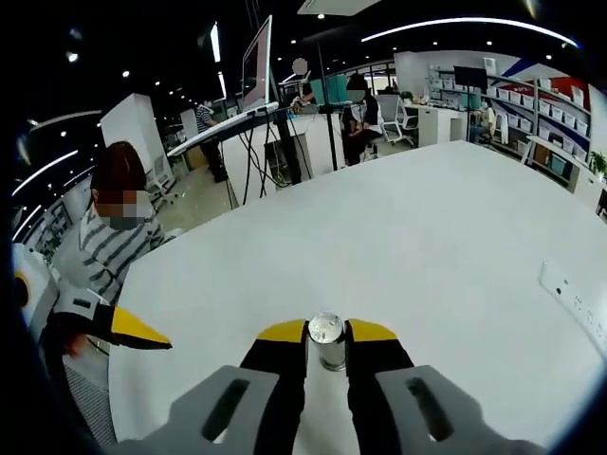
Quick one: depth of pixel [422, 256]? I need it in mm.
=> Its depth is about 211 mm.
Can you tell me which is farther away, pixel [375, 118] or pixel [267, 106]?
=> Pixel [375, 118] is further away.
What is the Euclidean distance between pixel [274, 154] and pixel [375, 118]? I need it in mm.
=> Looks like 1164 mm.
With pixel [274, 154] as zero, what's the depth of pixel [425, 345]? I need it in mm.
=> Estimated -1898 mm.
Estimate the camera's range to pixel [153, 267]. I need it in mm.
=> Looks like 271 mm.
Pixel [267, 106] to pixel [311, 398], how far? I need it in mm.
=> Best guess: 458 mm.
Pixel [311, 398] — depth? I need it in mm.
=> Its depth is about 114 mm.
